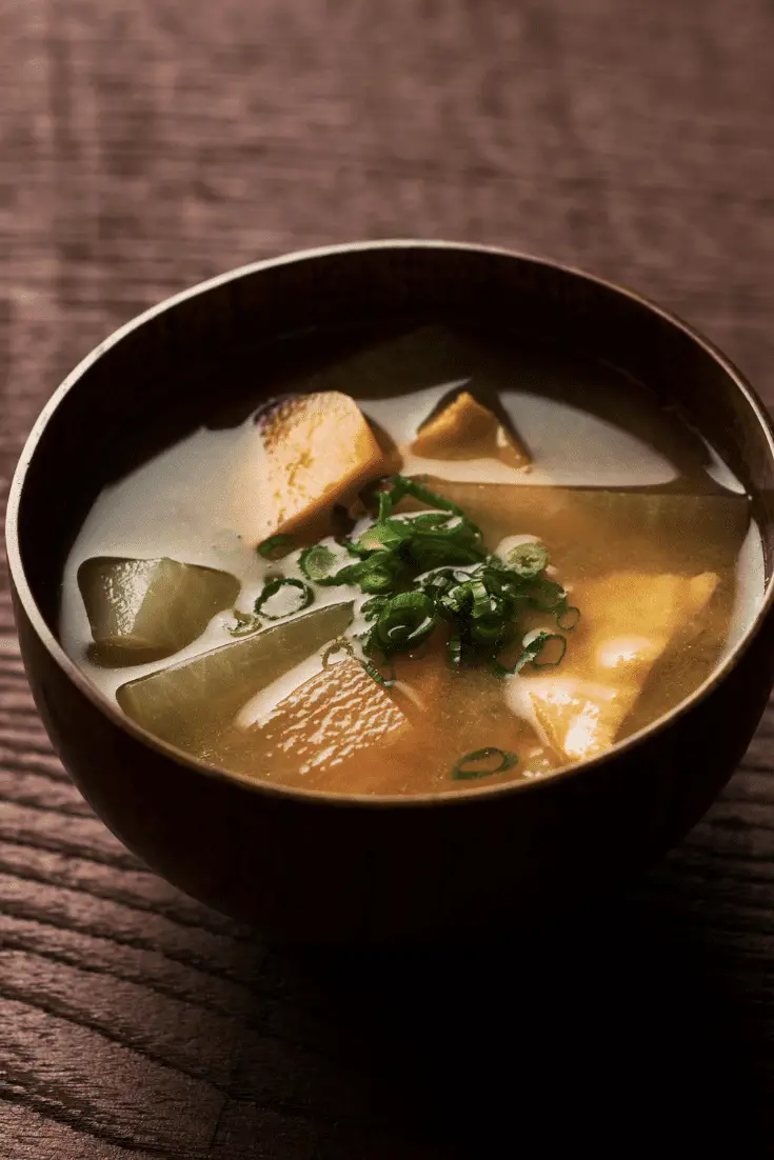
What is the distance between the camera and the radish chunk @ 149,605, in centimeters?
Depth: 33.6 centimeters.
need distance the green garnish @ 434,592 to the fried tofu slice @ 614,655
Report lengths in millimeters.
Estimated: 28 millimeters.
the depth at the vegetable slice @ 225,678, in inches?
I'd say 12.9 inches.
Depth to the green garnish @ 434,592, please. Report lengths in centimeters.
33.5 centimeters.
